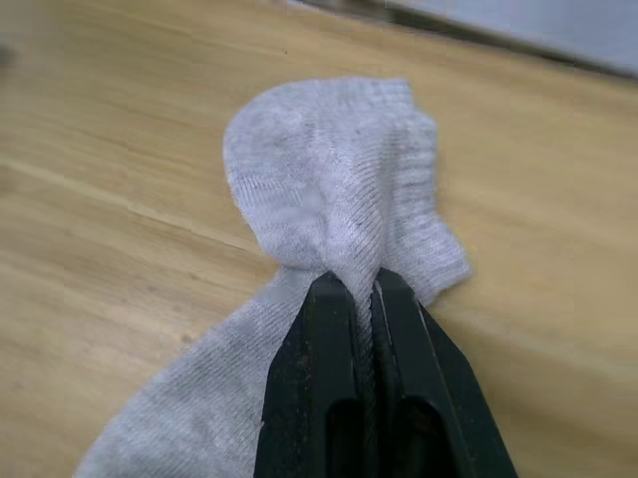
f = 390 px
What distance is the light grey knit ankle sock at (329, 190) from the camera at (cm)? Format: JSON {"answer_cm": 9.6}
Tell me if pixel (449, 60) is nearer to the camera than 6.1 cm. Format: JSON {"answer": false}
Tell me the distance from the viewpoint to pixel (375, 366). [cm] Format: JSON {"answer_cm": 7.4}
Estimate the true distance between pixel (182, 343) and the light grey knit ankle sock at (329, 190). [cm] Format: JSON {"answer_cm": 5.9}
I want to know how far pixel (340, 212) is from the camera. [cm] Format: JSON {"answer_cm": 9.1}
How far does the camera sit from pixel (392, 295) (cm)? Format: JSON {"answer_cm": 7.9}
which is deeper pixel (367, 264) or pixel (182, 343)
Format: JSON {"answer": "pixel (182, 343)"}
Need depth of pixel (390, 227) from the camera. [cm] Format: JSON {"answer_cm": 10.1}
